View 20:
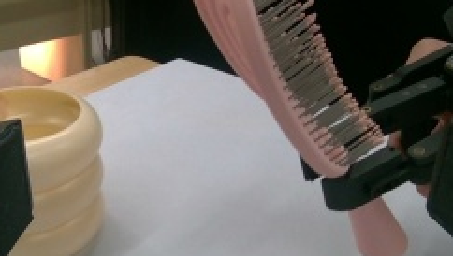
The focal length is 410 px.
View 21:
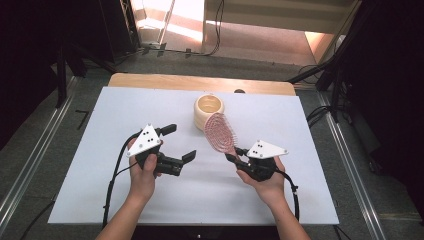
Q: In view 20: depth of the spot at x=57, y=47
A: Looking through the camera, the spot at x=57, y=47 is about 194.4cm away.
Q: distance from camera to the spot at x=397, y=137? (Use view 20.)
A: The spot at x=397, y=137 sits 25.2cm from the camera.
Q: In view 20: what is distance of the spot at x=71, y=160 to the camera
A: Measured from the camera, the spot at x=71, y=160 is 24.2cm away.
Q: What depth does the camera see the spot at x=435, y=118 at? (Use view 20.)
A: The distance from the camera to the spot at x=435, y=118 is 24.2cm.
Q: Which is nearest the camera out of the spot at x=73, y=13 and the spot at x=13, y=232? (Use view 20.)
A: Between the spot at x=73, y=13 and the spot at x=13, y=232, the one closer to the camera is the spot at x=13, y=232.
